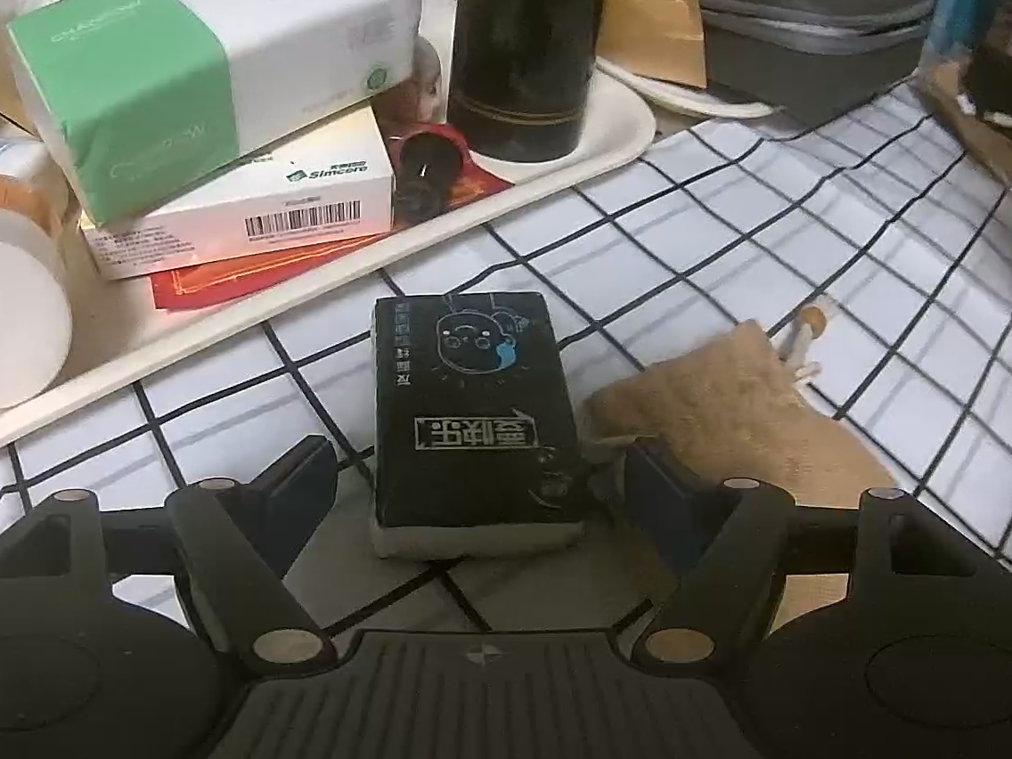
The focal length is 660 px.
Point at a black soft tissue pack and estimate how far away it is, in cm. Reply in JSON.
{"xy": [475, 409], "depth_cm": 16.1}
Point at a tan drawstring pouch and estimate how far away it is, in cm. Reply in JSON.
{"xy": [738, 418], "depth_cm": 17.7}
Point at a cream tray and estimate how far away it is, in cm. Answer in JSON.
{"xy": [577, 168], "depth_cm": 26.8}
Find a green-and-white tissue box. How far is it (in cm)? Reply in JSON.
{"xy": [203, 61], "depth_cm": 17.4}
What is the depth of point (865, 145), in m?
0.341
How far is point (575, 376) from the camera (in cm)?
20.5
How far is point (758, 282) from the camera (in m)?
0.246
